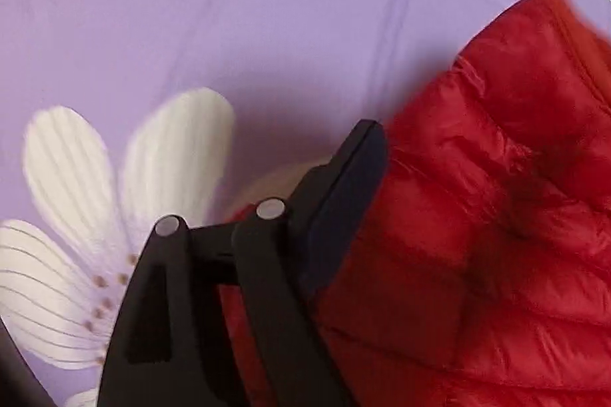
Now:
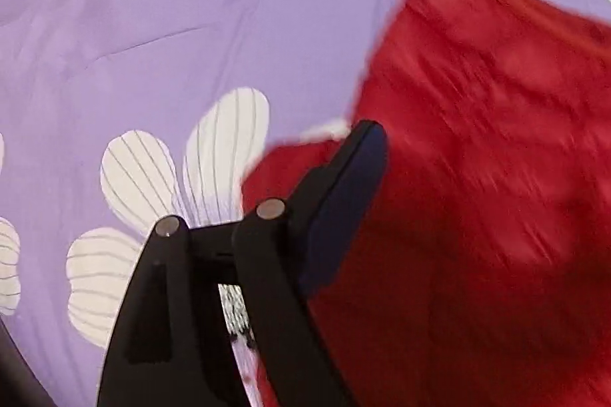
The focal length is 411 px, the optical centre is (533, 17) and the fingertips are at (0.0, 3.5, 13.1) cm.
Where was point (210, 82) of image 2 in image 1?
[165, 68]
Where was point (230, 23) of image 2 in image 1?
out of view
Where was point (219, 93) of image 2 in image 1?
[175, 88]
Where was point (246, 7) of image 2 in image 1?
out of view
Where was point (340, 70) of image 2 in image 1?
[325, 90]
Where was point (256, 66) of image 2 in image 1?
[224, 61]
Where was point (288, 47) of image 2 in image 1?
[268, 45]
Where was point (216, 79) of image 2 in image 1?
[173, 66]
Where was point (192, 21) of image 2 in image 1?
out of view
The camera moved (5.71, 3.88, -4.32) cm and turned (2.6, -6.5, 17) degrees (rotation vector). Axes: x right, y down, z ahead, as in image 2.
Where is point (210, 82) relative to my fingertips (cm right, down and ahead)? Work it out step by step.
Match in image 1: (165, 68)
Lens distortion: too large to triangulate
Depth: about 19.6 cm
Right of the camera: about -20.3 cm
Down from the camera: about 4.0 cm
From the fingertips = (right, down, depth) - fingertips = (-20.3, 4.0, 19.6) - (0.0, 3.5, 13.1) = (-20.3, 0.5, 6.5) cm
Is that point where the fingertips would close? no
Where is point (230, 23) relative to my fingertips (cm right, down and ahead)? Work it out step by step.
Match in image 1: out of view, so can't triangulate
Depth: about 22.4 cm
Right of the camera: about -20.8 cm
Down from the camera: about 0.4 cm
From the fingertips = (right, down, depth) - fingertips = (-20.8, 0.4, 22.4) - (0.0, 3.5, 13.1) = (-20.8, -3.1, 9.3) cm
Is that point where the fingertips would close? no
